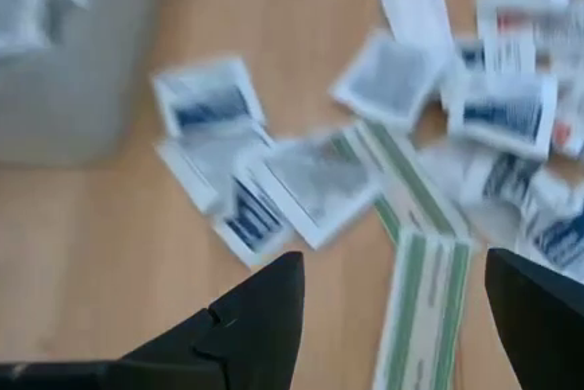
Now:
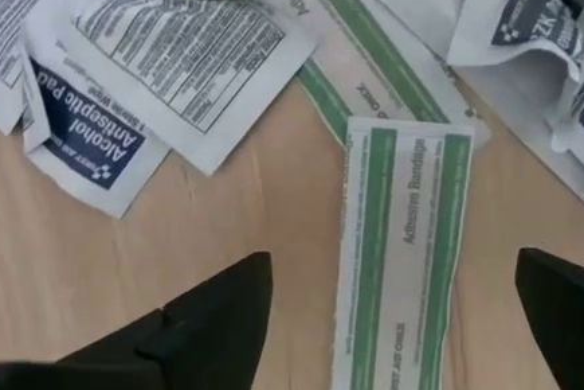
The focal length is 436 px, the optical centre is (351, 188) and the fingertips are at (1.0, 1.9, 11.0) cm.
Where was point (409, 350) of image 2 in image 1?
[425, 381]
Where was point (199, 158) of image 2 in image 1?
[312, 240]
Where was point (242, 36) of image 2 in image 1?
[348, 179]
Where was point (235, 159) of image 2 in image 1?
[332, 244]
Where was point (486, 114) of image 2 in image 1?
[479, 236]
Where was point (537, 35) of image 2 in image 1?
[505, 194]
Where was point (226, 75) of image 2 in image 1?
[336, 198]
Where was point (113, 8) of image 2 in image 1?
[285, 159]
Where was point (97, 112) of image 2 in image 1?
[260, 208]
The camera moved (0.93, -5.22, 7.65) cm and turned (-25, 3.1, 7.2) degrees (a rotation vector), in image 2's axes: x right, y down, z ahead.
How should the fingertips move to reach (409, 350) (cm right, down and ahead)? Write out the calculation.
In image 1: (425, 381)
Lens distortion: small
Corrected for the turn = (425, 381) rotated by (25, -3.1, -7.2) degrees = (406, 171)
Disparity in y = 171 - 350 = -179 px
Pixels from centre = 171 - 188 = -17 px
Depth = (focal length · move down - pixels from centre · move ahead) / disparity = (436 · (-5.22) - (-17) · 7.65) / (-179) = (-2275.92 - (-130.05)) / (-179) = -2145.87 / (-179) = 12.0 cm
Right of the camera = (x - centre x) · depth / focal length = (409 - 351) · 12.0 / 436 = 1.6 cm
Down from the camera = (y - centre y) · depth / focal length = (350 - 188) · 12.0 / 436 = 4.5 cm
Offset = (right, down, depth) - fingertips = (1.6, 4.5, 12.0) - (1.0, 1.9, 11.0) = (0.6, 2.6, 1.0) cm
If I closed now, would that point be between the fingertips? no
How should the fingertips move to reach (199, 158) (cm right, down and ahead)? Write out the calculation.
In image 1: (312, 240)
Lens distortion: small
Corrected for the turn = (312, 240) rotated by (25, -3.1, -7.2) degrees = (280, 51)
Disparity in y = 51 - 158 = -107 px
Pixels from centre = 51 - 188 = -137 px
Depth = (focal length · move down - pixels from centre · move ahead) / disparity = (436 · (-5.22) - (-137) · 7.65) / (-107) = (-2275.92 - (-1048.05)) / (-107) = -1227.87 / (-107) = 11.5 cm
Right of the camera = (x - centre x) · depth / focal length = (199 - 351) · 11.5 / 436 = -4.0 cm
Down from the camera = (y - centre y) · depth / focal length = (158 - 188) · 11.5 / 436 = -0.8 cm
Offset = (right, down, depth) - fingertips = (-4.0, -0.8, 11.5) - (1.0, 1.9, 11.0) = (-5.0, -2.7, 0.5) cm
If I closed now, would that point be between the fingertips? no
